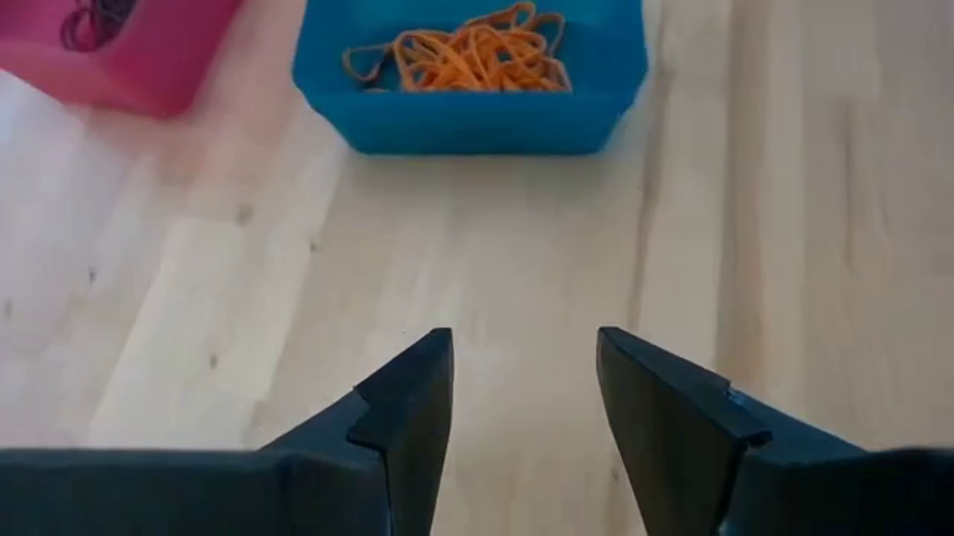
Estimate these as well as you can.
Query: Would the gripper still be short of the blue basket seen at x=392, y=124 after advancing 40 centimeters in the direction it points? (yes/no)
Result: no
Query: sideways + vertical offset from gripper axis to the blue basket seen at x=392, y=124
A rough figure will do.
Result: 6 centimeters left and 4 centimeters up.
Query: You're trying to reach the red basket seen at x=140, y=75. Move left or right?
Result: For the red basket seen at x=140, y=75, it's left.
Query: Looking at the wrist camera feed, what's the up/down separation between the red basket seen at x=140, y=75 and the gripper's pointing line? A rough figure will do.
Result: Around 7 centimeters up, I think.
Query: What forward advance puts the fingertips level with the red basket seen at x=140, y=75? A rough figure will do.
Result: Around 21 centimeters forward.
